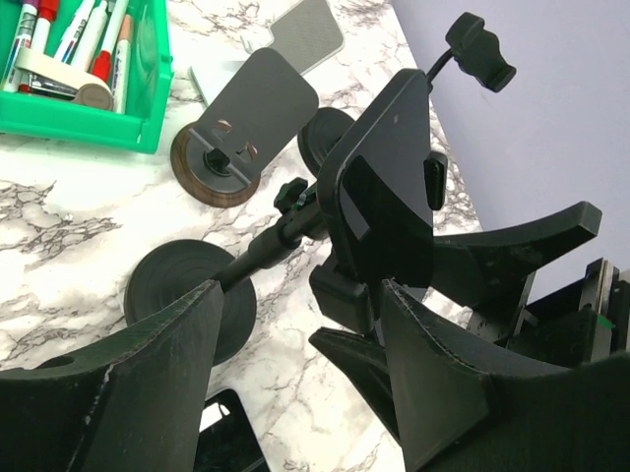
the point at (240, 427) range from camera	33 centimetres.
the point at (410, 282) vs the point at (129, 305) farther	The point at (129, 305).
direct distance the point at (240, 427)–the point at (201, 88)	33 centimetres.
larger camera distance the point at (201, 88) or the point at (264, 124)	The point at (201, 88).
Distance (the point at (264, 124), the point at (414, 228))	19 centimetres.
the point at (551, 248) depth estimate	19 centimetres.
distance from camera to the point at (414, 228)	18 centimetres.
